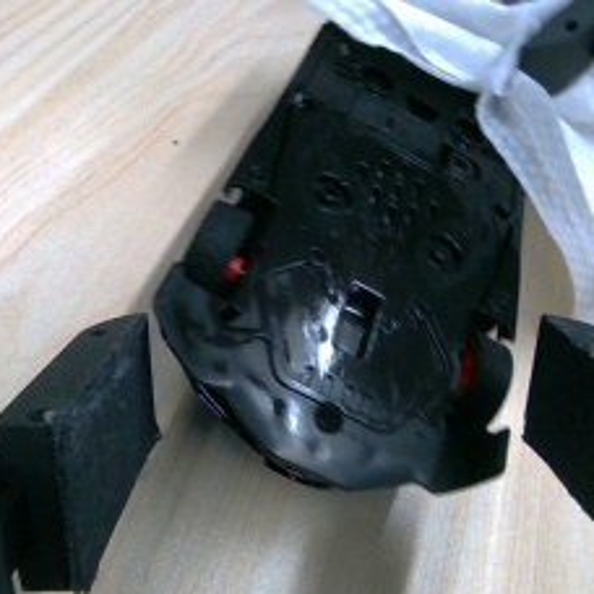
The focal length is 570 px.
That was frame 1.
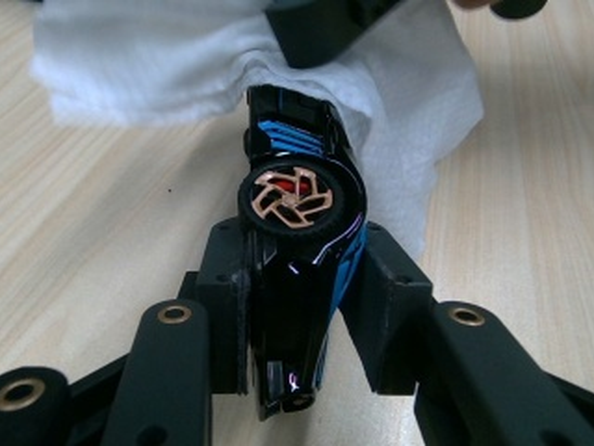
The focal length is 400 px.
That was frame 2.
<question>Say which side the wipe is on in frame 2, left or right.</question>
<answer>left</answer>
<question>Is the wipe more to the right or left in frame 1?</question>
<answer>right</answer>
